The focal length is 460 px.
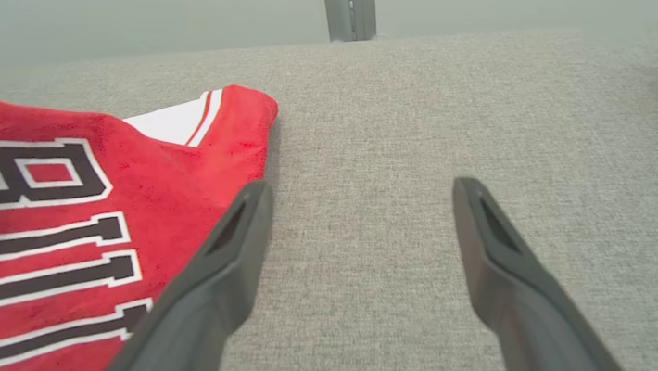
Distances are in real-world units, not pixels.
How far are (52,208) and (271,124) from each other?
127mm

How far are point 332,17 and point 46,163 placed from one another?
1.859 ft

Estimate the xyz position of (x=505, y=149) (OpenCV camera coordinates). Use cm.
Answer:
(9.6, -1.9, 24.5)

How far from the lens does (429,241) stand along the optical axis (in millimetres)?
205

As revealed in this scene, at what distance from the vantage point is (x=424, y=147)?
25.3 cm

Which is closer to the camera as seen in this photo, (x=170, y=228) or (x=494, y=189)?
(x=170, y=228)

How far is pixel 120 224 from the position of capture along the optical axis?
0.625 ft

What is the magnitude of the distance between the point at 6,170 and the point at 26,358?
0.066m

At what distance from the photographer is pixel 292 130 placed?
28.0cm

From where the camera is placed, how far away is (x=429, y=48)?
1.201 feet

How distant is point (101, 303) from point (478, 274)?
0.147 m

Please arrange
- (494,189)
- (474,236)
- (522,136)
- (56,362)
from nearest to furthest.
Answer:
1. (474,236)
2. (56,362)
3. (494,189)
4. (522,136)

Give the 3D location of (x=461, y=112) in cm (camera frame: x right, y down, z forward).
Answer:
(8.2, -4.5, 27.5)

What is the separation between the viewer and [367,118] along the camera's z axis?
281 mm

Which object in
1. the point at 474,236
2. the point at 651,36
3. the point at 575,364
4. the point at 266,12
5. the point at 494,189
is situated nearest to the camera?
the point at 575,364

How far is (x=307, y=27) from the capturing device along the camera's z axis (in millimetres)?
685

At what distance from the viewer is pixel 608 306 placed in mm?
174

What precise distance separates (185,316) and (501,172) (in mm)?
196

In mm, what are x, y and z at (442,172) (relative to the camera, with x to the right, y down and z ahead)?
(59, -7, 236)

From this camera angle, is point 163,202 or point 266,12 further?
point 266,12

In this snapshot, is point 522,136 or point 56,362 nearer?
point 56,362

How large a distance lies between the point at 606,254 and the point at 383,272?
0.095m

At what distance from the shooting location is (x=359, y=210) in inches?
8.78
